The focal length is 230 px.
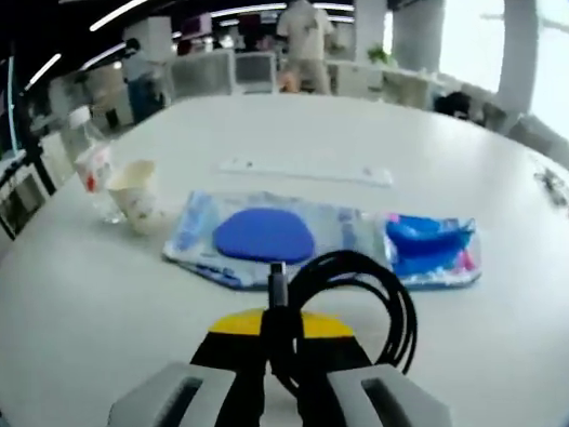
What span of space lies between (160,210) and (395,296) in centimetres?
26.4

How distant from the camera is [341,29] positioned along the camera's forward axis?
3772mm

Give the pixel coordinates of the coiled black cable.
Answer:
(353, 305)

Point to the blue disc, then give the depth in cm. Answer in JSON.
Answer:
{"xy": [264, 237], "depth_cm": 24.1}

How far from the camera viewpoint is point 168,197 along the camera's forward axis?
1.047 ft

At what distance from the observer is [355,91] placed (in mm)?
2550

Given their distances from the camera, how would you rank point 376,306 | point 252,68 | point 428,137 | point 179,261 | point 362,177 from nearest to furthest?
1. point 376,306
2. point 179,261
3. point 362,177
4. point 428,137
5. point 252,68

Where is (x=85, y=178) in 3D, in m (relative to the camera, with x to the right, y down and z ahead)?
(-0.261, -0.045, 0.216)

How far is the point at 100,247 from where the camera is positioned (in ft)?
0.785

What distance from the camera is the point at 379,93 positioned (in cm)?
337.9

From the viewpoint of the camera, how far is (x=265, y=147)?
1.411 feet

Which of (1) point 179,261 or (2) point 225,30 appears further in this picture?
(2) point 225,30

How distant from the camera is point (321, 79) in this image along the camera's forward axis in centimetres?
213.4

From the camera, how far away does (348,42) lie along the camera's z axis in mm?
3919

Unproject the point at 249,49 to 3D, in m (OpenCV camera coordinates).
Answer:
(-0.314, -1.535, 1.725)

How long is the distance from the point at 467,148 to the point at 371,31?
5154 millimetres

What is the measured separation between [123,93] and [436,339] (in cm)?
488.8

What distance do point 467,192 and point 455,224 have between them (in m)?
0.140

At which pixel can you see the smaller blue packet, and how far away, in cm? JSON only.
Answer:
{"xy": [428, 245], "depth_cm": 21.2}

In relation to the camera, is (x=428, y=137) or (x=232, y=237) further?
(x=428, y=137)
